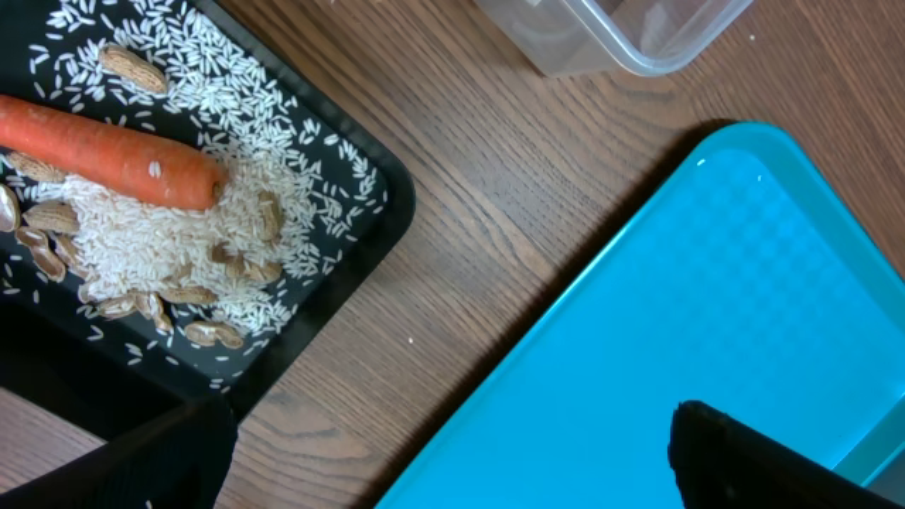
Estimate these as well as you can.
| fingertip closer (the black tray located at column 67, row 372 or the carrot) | The carrot. |
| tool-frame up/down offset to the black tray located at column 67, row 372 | Down by 77 mm. |
